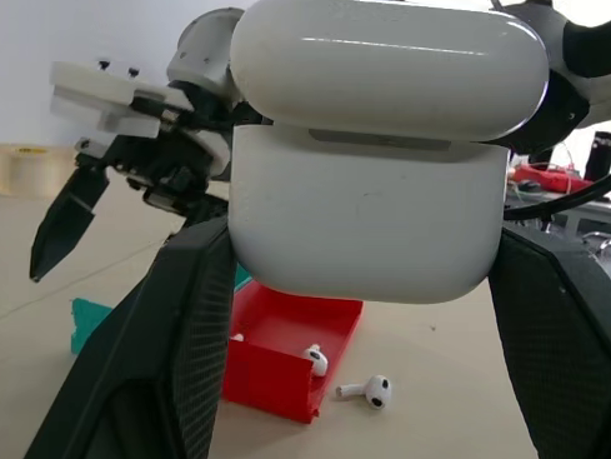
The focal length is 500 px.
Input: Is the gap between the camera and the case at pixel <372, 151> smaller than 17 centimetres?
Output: Yes.
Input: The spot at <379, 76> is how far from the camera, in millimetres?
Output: About 73 millimetres.
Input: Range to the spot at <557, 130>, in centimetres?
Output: About 30.3 centimetres.
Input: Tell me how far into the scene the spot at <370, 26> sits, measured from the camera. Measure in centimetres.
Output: About 7.3 centimetres.
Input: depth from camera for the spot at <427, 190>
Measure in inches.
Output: About 3.4 inches.
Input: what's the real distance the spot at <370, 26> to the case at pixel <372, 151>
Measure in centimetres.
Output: About 2.2 centimetres.
